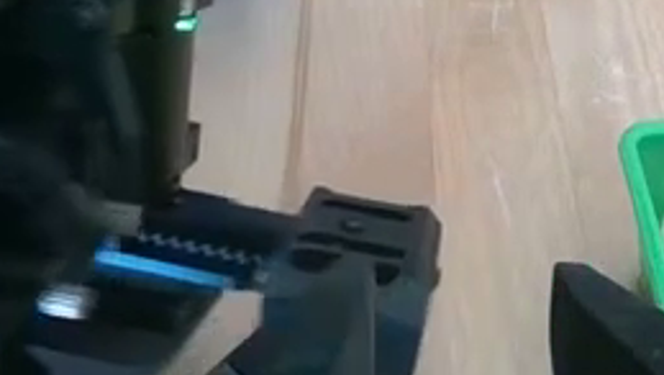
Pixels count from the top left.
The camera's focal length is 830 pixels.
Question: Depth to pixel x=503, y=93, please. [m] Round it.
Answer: Pixel x=503, y=93 sits about 0.30 metres away.

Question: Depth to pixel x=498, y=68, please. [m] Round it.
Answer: Pixel x=498, y=68 sits about 0.31 metres away.

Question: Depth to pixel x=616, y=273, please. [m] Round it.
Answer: Pixel x=616, y=273 sits about 0.25 metres away.

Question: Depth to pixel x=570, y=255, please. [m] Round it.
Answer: Pixel x=570, y=255 sits about 0.26 metres away.

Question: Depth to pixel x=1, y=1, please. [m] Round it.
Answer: Pixel x=1, y=1 sits about 0.15 metres away.

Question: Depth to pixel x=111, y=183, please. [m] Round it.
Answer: Pixel x=111, y=183 sits about 0.18 metres away.

